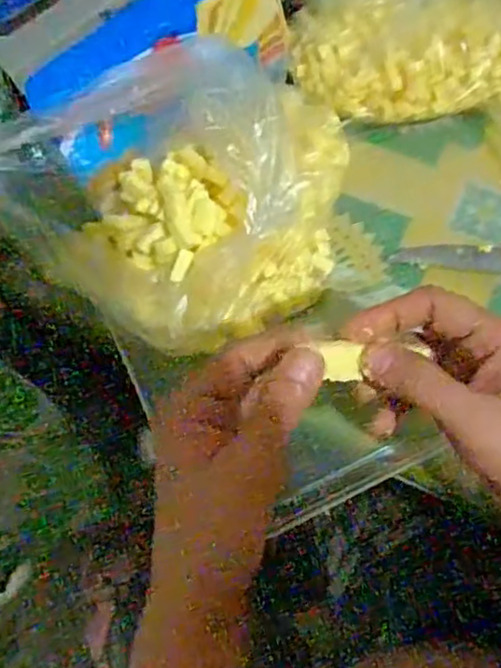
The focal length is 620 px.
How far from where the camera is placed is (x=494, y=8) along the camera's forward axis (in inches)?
17.24

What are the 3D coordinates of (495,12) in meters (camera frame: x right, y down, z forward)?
(0.175, -0.221, 0.434)

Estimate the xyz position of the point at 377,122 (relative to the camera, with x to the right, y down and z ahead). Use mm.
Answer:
(94, -146, 443)

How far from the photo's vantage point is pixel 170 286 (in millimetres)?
382

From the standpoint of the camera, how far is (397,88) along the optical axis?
42.0 centimetres

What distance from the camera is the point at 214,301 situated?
15.47 inches

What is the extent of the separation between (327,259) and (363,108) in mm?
115

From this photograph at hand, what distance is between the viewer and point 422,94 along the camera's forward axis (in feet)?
1.389

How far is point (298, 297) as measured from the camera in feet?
1.342

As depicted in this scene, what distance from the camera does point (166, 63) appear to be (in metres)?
0.402

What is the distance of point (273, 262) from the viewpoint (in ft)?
1.308

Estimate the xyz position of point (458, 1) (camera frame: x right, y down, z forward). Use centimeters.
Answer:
(15.1, -23.1, 44.2)

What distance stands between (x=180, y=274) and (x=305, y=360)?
138 millimetres

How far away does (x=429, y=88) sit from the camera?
0.421m

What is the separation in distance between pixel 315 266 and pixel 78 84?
172mm
